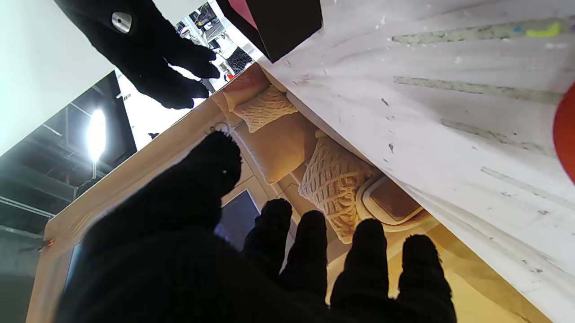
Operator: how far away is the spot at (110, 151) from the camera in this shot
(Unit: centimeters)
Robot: Roughly 357 centimeters.
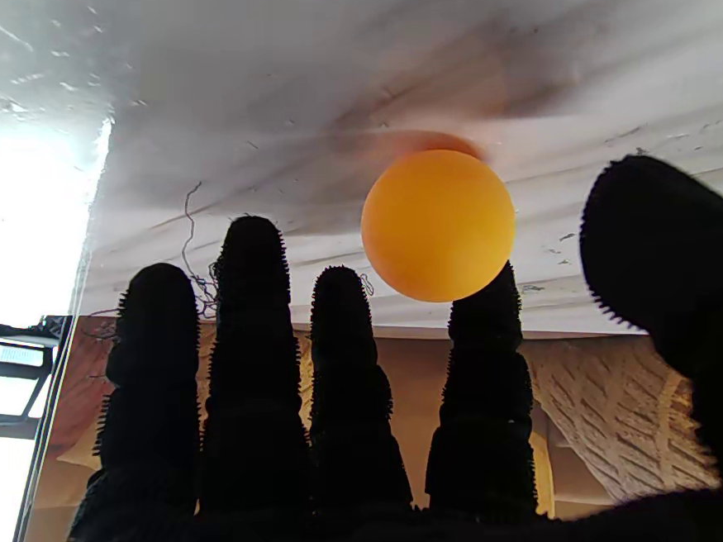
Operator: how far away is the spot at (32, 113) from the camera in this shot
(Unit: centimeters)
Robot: Roughly 11 centimeters.
